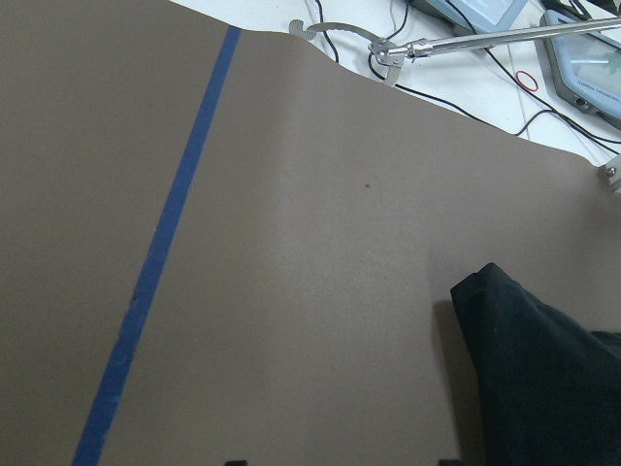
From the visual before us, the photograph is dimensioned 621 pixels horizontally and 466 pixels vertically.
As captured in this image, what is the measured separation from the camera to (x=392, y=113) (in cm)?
37.4

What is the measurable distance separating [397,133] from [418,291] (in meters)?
0.14

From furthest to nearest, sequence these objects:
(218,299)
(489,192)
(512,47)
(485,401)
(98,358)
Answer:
1. (512,47)
2. (489,192)
3. (485,401)
4. (218,299)
5. (98,358)

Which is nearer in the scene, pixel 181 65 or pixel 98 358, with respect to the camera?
pixel 98 358

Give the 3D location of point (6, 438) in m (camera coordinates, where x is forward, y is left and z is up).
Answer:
(0.182, 0.124, -0.083)

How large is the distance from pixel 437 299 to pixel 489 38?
0.49 m

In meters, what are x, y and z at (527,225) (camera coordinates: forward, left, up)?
(0.363, -0.174, 0.008)

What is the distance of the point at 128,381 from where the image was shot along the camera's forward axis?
0.21m

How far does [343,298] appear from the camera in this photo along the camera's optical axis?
27.0 cm

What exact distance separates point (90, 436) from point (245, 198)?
0.493ft

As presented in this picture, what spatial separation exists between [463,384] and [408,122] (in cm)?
21.2

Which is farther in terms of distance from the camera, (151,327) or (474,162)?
(474,162)

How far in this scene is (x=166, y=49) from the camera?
0.32 m

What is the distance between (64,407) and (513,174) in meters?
0.37

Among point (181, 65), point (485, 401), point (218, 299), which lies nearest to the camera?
point (218, 299)

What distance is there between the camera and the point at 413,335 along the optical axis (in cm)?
27.5

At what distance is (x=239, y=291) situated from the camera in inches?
9.80

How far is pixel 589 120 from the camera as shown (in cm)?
70.6

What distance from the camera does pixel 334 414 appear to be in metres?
0.23

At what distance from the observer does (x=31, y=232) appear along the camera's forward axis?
0.740ft

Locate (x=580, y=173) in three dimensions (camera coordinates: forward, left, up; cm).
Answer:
(42.4, -25.4, 5.9)

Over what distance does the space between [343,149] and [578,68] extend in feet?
2.00
